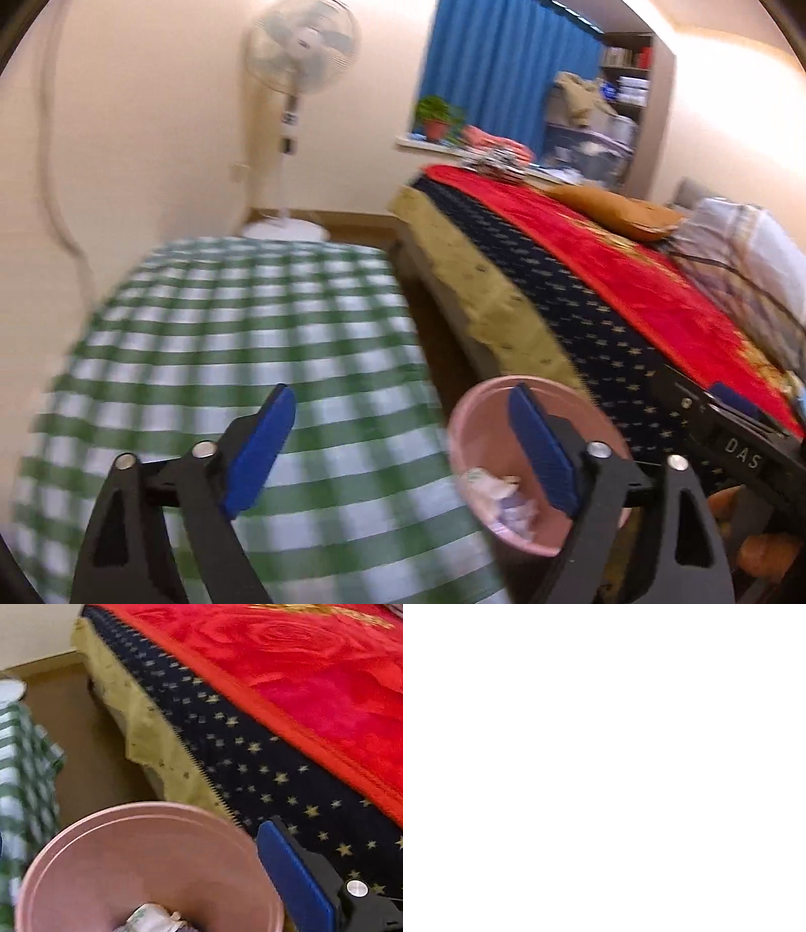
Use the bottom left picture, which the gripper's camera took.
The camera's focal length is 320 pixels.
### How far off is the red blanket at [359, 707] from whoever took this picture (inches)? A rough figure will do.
10in, roughly.

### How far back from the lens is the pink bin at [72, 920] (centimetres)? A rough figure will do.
The depth is 34cm.

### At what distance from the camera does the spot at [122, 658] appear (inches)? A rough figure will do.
Close to 23in.

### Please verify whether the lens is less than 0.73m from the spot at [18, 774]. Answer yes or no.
Yes

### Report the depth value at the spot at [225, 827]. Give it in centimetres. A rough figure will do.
Close to 34cm.

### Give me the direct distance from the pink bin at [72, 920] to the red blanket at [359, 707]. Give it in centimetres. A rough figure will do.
roughly 39cm

